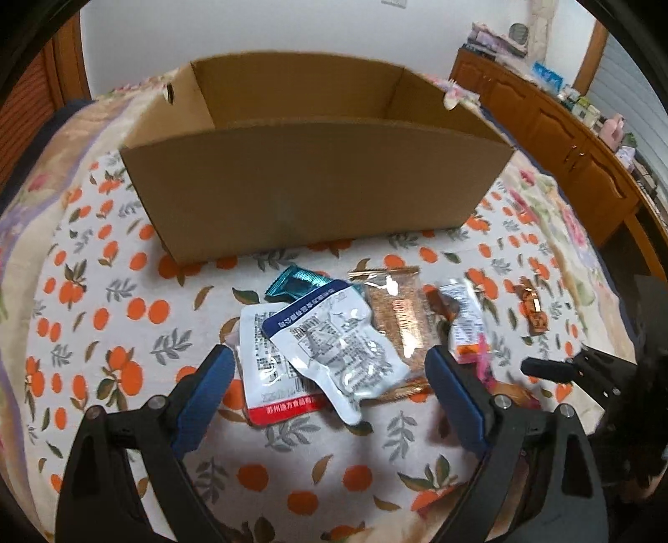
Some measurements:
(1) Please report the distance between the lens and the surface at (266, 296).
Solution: Approximately 199 millimeters.
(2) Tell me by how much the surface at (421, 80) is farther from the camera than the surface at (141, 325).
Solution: Approximately 96 millimeters.
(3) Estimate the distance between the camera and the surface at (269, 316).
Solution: Approximately 183 millimeters.
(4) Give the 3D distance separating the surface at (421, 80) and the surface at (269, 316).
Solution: Approximately 352 millimeters.
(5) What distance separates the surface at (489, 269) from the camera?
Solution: Approximately 257 millimeters.
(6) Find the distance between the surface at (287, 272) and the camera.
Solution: Approximately 198 millimeters.
